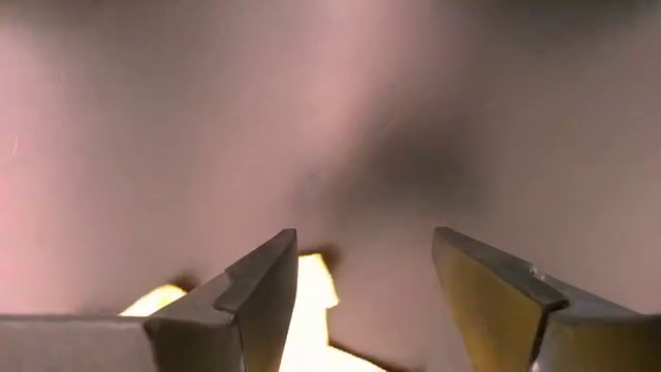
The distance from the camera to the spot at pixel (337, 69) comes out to 170 millimeters.
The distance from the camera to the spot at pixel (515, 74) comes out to 162 millimeters.
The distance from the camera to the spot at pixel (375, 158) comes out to 175 millimeters.
